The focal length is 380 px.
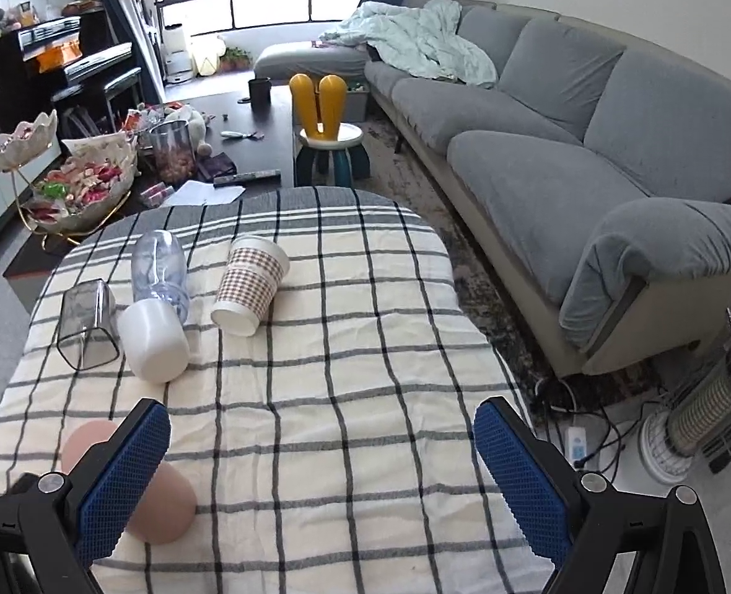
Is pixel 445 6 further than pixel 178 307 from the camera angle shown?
Yes

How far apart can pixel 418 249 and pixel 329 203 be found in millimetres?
168

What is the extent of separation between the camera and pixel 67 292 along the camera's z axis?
34.8cm

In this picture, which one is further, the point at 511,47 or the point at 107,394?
the point at 511,47

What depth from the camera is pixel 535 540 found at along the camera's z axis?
0.069 meters

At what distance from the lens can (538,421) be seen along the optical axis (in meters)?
0.838

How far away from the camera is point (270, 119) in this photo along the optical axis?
1173mm

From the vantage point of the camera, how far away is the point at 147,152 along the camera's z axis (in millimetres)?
828

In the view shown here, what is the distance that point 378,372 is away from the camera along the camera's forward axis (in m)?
0.371

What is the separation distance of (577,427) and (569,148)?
89.0 centimetres

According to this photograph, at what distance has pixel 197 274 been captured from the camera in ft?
1.507

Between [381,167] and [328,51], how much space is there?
1.125 meters

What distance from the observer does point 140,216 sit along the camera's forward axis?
1.826 feet

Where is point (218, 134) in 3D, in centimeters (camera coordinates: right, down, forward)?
(-45.4, -51.7, 106.3)

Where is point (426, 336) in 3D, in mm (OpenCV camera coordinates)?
(66, 43, 406)

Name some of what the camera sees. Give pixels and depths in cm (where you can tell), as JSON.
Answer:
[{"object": "heater", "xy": [719, 395]}, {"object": "pink cup", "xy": [165, 507], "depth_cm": 21.7}, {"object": "grey sofa", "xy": [595, 147], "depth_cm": 115.1}]

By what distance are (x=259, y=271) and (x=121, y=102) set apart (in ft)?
10.110

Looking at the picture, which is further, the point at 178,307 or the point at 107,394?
the point at 178,307
